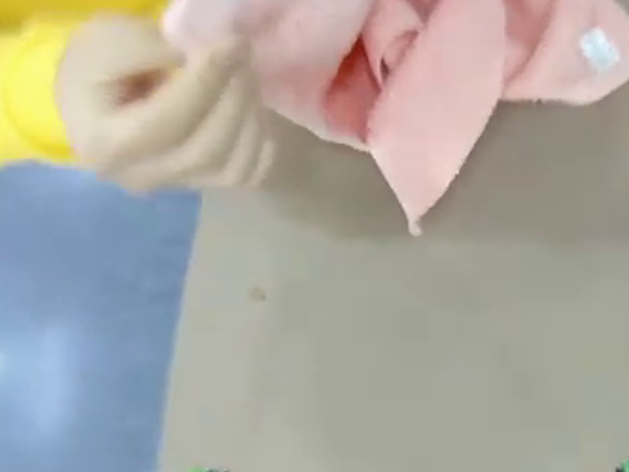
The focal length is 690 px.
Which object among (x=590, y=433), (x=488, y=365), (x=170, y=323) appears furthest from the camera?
(x=170, y=323)

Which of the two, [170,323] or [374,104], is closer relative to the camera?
[374,104]

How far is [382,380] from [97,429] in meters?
1.604

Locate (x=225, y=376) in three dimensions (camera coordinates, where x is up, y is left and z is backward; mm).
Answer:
(-153, 100, -745)

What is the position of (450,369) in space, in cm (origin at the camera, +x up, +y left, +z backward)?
(-12.4, -12.6, -62.3)

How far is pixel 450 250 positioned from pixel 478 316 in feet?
0.222

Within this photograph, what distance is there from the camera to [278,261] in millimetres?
722

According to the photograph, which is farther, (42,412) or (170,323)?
(42,412)

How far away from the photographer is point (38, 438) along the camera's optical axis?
2139mm

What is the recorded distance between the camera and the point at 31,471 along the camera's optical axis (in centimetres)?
215.7

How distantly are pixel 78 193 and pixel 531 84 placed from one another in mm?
1790

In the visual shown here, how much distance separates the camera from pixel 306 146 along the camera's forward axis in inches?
28.28

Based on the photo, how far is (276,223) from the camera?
727mm

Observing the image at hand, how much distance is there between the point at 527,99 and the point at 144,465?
5.499 feet

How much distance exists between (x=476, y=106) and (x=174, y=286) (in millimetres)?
1412

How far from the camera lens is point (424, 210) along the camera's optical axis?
622 millimetres

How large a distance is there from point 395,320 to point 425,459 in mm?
139

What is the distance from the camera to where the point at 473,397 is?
611mm

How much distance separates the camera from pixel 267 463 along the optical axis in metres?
0.711

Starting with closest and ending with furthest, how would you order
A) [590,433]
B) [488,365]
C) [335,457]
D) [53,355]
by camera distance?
[590,433] < [488,365] < [335,457] < [53,355]

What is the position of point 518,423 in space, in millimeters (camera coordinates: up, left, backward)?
(-171, -184, -588)

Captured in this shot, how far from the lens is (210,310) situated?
0.760 m

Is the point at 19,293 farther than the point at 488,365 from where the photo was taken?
Yes
